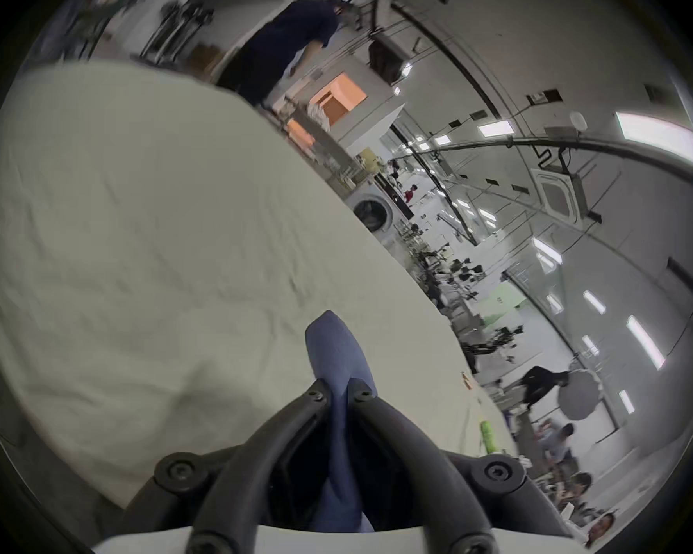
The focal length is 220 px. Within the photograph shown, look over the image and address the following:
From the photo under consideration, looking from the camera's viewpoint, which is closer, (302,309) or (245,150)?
(302,309)

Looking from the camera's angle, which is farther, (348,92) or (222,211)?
(348,92)

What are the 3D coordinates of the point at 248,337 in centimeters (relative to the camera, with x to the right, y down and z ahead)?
(-10.7, 6.6, 22.2)

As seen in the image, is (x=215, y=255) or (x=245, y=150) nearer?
(x=215, y=255)

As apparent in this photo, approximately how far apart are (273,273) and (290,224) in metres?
0.173

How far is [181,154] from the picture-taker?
277mm

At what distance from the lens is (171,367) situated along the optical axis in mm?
136

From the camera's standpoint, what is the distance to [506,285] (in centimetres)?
517.1

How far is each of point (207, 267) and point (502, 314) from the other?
6.030 m

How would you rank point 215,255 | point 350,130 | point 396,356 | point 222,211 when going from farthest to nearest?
point 350,130 → point 396,356 → point 222,211 → point 215,255

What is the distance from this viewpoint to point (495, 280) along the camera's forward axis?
6763mm

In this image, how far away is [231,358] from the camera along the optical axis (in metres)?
0.190

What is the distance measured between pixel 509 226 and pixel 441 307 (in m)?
4.328

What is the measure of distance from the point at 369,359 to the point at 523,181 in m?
9.049

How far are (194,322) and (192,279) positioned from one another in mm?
51

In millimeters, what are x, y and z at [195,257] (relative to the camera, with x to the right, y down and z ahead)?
(-175, -24, 218)

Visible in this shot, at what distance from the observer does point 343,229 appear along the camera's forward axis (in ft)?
2.470

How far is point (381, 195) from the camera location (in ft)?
6.798

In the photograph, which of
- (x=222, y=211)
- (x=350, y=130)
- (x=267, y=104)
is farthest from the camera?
(x=350, y=130)

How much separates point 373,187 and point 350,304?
73.11 inches

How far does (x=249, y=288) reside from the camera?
262mm

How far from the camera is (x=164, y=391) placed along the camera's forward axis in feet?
0.393

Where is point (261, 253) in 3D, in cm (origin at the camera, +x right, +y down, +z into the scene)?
(-13.1, -3.7, 32.3)
